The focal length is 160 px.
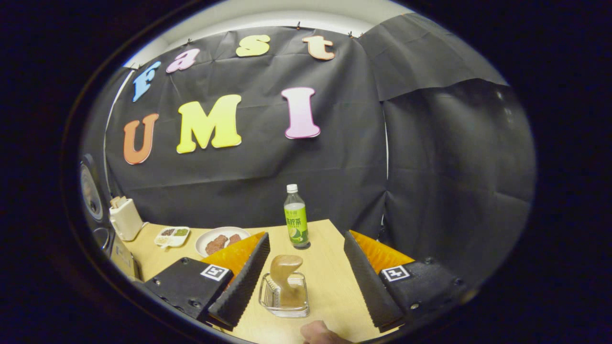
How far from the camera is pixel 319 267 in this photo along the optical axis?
338 mm

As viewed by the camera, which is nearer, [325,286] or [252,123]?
[325,286]

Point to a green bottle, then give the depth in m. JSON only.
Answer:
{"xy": [297, 218], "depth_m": 0.427}

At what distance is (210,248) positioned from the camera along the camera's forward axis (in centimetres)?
37.9

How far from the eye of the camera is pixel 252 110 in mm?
644

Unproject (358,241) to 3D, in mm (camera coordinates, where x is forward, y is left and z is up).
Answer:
(118, -46, -65)

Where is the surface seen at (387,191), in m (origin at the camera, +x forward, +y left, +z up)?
(0.778, -0.461, -0.102)

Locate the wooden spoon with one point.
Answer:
(286, 274)

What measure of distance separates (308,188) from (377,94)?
0.713 meters

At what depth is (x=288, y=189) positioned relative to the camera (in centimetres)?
43.6

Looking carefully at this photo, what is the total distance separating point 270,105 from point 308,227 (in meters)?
0.639

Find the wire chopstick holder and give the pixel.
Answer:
(283, 300)

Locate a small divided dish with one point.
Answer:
(171, 235)

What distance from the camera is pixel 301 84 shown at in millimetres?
653

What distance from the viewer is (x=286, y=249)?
1.409 feet

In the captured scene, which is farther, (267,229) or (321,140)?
(321,140)

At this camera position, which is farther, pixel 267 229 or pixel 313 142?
pixel 313 142

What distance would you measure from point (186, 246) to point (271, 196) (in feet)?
1.558

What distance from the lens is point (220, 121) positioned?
0.620 meters

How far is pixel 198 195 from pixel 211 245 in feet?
1.144

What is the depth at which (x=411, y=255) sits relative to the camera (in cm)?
59.2
